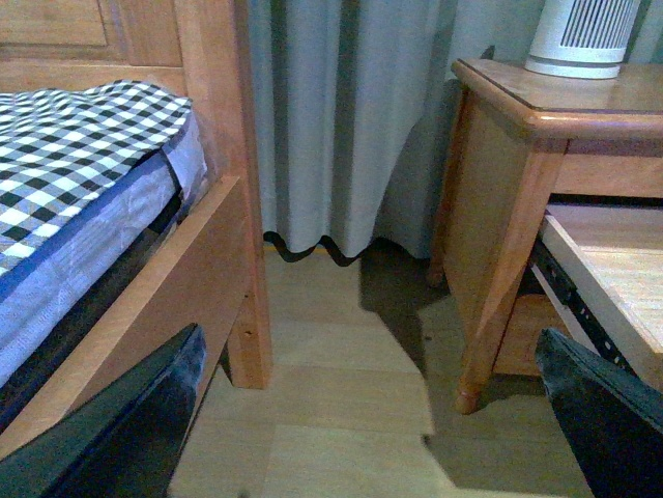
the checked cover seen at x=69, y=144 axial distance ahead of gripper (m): 0.220
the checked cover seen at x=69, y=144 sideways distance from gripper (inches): 7.8 left
